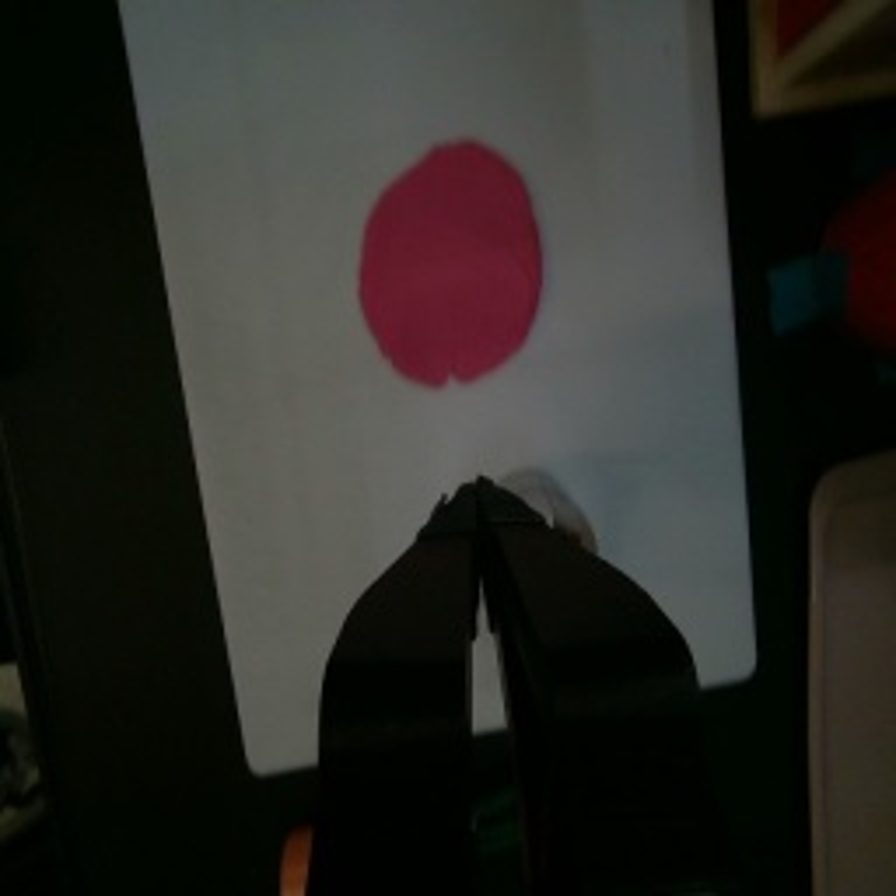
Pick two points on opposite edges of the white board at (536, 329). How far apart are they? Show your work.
Physical size ~ 26.4 cm
Edge pixels: (187, 388), (729, 298)
Size in pixels = sqrt((729 - 187)**2 + (388 - 298)**2) = 549 px
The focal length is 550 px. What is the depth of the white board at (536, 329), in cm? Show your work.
Distance = focal length * physical size / size in pixels = 550 * 26.4 / 549 = 26.4 cm
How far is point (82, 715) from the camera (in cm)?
27.8
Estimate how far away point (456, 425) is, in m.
0.27
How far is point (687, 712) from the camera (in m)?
0.07
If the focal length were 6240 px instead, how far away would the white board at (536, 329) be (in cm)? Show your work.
Distance = focal length * physical size / size in pixels = 6240 * 26.4 / 549 = 300.1 cm
